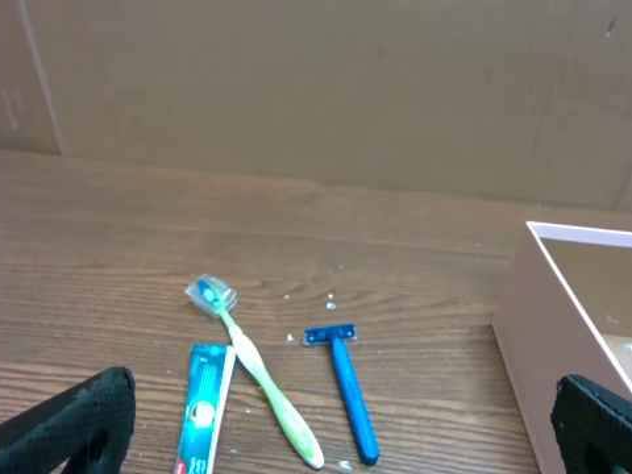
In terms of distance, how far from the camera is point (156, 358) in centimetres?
31.7

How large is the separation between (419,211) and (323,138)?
16.5cm

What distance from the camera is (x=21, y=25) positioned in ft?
1.838

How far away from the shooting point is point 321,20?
51.1cm

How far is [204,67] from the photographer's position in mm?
558

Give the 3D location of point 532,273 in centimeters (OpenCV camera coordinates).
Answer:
(15.4, 2.6, 29.2)

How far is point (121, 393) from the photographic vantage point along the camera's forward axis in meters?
0.093

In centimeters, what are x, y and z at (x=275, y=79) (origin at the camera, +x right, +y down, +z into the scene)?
(-5.1, -20.2, 55.5)

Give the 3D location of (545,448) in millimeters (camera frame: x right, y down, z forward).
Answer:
(138, 127, 245)

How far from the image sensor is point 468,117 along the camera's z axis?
0.550 meters

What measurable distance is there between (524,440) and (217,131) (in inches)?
20.18

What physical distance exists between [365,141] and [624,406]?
1.763 ft

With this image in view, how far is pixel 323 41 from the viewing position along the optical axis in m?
0.524

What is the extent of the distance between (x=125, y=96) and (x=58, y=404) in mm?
597

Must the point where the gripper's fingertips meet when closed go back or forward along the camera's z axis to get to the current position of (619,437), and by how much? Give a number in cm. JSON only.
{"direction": "back", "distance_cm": 2.6}

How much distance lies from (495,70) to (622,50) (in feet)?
0.492

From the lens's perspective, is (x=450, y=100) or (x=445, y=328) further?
(x=450, y=100)

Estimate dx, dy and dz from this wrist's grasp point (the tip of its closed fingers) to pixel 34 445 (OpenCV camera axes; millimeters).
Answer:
(-50, -2, -26)

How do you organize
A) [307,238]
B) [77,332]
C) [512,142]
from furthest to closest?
1. [512,142]
2. [307,238]
3. [77,332]

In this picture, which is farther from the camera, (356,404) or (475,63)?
(475,63)

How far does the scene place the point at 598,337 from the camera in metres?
0.206

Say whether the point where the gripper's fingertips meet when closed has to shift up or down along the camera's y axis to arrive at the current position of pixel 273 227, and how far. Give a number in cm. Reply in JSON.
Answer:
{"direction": "up", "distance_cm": 4.5}

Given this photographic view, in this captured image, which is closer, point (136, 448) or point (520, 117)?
point (136, 448)

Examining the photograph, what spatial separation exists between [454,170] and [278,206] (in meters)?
0.253

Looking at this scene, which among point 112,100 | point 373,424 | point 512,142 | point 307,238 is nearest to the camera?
point 373,424

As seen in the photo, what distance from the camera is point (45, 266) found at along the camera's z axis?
16.22 inches

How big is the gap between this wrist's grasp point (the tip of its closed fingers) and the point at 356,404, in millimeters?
196
